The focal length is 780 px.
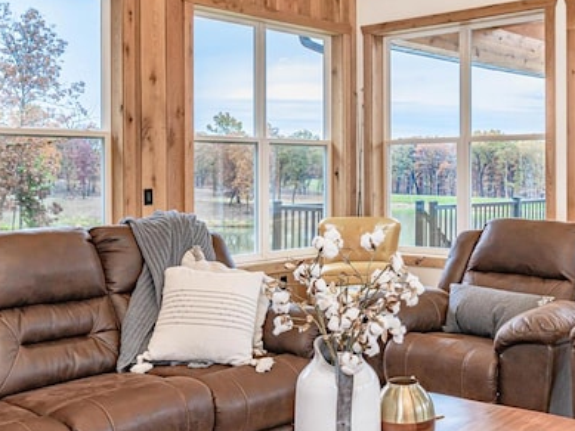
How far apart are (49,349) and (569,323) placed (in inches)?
85.2

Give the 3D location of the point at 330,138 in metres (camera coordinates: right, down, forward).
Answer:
(0.35, -0.62, 6.30)

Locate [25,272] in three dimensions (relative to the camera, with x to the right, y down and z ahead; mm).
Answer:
(-1050, 230, 3247)

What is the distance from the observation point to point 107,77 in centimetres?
485

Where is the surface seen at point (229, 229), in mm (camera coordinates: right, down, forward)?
(-403, 100, 5577)

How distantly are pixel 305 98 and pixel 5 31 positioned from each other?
2.40 metres

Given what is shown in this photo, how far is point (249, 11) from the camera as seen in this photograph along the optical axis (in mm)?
5532

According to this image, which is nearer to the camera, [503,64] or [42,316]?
[42,316]

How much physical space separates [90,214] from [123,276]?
133cm

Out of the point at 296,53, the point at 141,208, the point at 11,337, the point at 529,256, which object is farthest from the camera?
the point at 296,53

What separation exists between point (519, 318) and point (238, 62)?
3.07 metres

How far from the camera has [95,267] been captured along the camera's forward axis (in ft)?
11.5

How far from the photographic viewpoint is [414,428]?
2.02 meters

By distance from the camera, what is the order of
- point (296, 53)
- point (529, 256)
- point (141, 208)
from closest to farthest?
point (529, 256) → point (141, 208) → point (296, 53)

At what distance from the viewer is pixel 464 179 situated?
582 cm

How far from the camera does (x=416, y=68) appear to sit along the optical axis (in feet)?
20.2

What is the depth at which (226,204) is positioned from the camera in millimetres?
5550

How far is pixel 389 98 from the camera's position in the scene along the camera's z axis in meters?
6.30

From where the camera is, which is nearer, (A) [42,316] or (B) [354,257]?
(A) [42,316]

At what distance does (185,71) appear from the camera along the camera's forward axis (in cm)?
514

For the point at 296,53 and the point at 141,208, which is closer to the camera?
the point at 141,208

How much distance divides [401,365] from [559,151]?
222cm

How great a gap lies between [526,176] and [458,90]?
2.88ft
